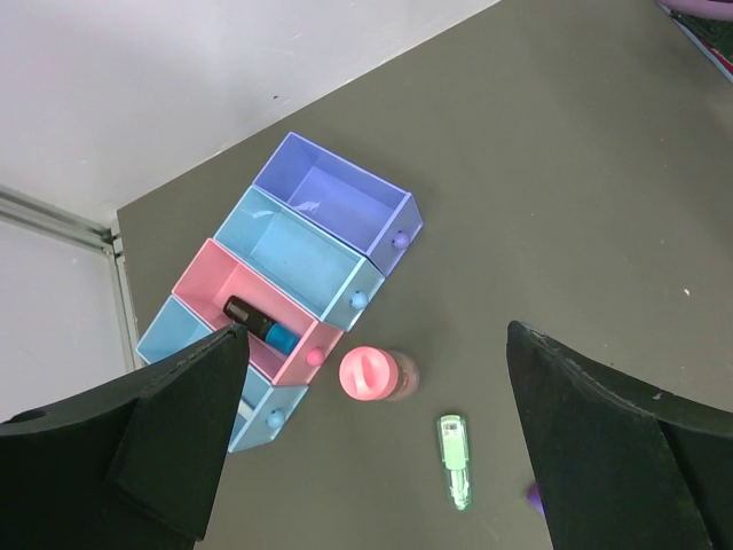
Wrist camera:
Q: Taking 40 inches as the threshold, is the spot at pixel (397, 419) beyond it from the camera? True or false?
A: false
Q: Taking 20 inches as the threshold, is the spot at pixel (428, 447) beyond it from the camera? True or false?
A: false
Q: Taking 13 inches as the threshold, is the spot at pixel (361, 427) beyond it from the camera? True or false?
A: true
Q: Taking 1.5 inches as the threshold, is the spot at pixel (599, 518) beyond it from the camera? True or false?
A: true
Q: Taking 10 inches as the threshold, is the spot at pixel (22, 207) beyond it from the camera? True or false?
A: true
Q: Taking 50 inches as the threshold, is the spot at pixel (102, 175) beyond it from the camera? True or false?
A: false
